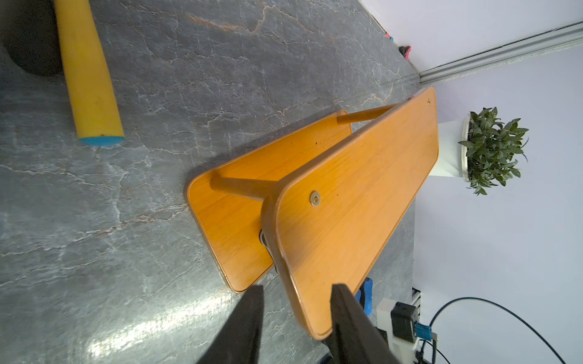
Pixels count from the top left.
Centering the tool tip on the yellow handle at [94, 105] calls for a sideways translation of 13.5 centimetres to the left.
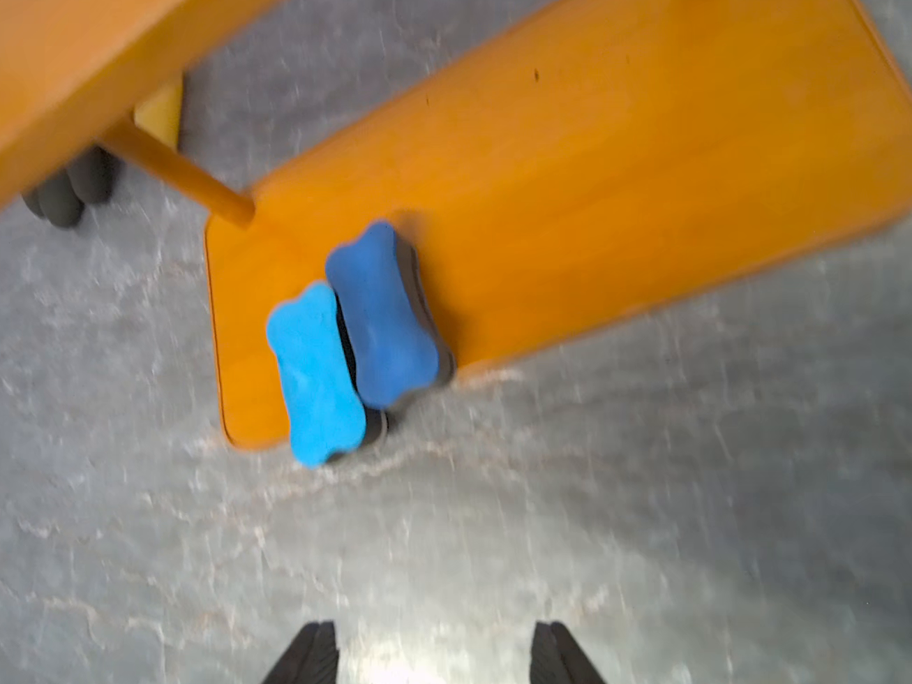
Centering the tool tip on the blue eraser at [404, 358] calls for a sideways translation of 1.0 centimetres to the left.
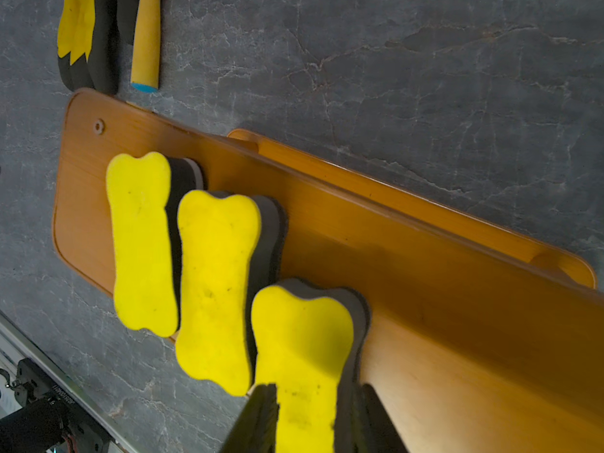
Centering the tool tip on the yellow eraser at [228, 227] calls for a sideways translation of 3.0 centimetres to the left.
